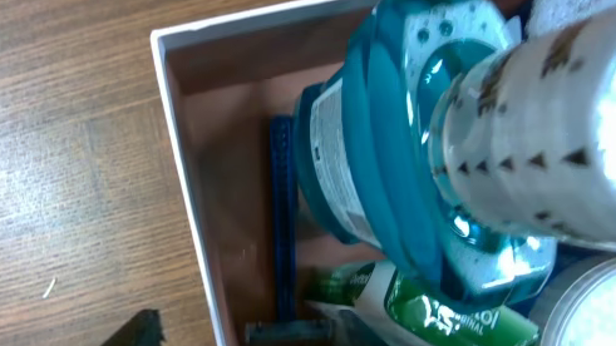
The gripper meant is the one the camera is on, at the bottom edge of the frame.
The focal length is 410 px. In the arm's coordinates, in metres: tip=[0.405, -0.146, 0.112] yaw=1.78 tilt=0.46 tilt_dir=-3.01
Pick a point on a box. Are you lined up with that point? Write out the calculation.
Box: at (240, 59)
Spot straight below the gripper: (238, 248)
Error right in the image ≈ 0.000 m
Error up in the image ≈ 0.086 m
Image right, in the arm's axes = (cos(yaw), sin(yaw)) = (cos(1.78), sin(1.78)) = (-0.208, 0.978)
Image up, in the arm's axes = (-sin(yaw), cos(yaw)) = (-0.978, -0.208)
Move = error right × image right + error up × image up = 0.000 × (-0.208, 0.978) + 0.086 × (-0.978, -0.208) = (-0.084, -0.018) m
Goal = tip + move = (0.405, -0.146) + (-0.084, -0.018) = (0.321, -0.164) m
Distance to move = √((-0.084)² + (-0.018)²) = 0.086 m
Lined up (within 0.02 m)? 0.086 ≥ 0.02, so no
